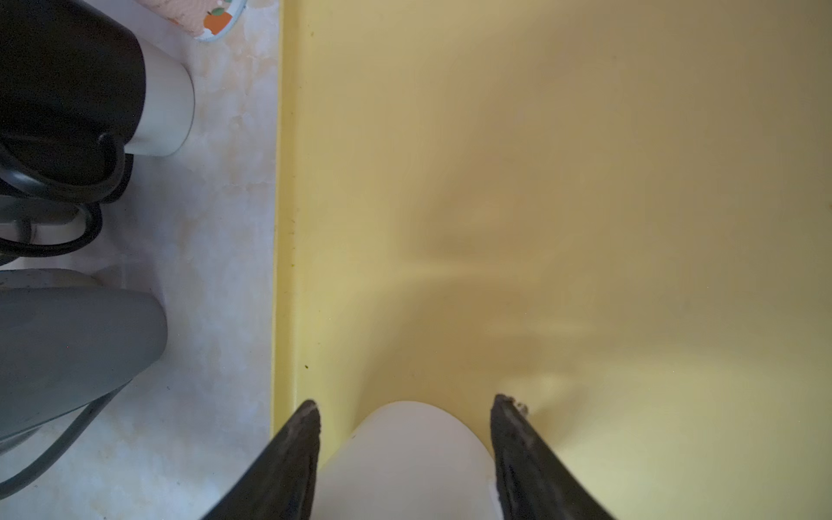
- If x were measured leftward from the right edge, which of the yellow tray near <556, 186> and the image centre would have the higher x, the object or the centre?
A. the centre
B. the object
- A
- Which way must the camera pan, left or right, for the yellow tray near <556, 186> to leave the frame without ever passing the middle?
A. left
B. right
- A
